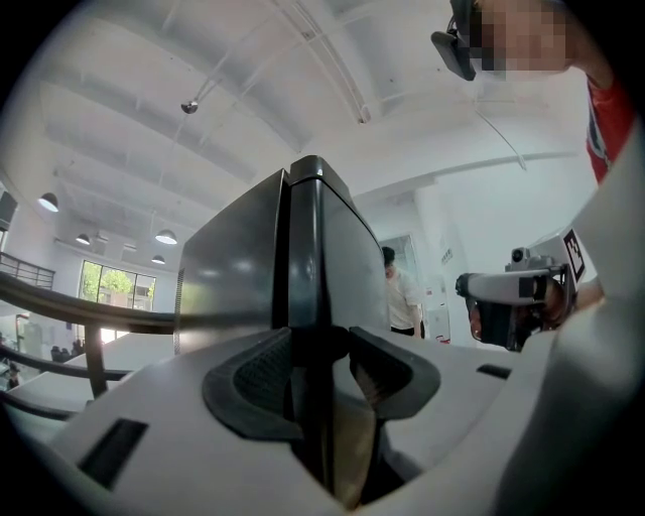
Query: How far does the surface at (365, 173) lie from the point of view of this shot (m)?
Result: 1.61 metres
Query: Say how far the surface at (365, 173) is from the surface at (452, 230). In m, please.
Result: 1.12 metres
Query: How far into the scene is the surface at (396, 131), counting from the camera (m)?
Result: 1.50 metres
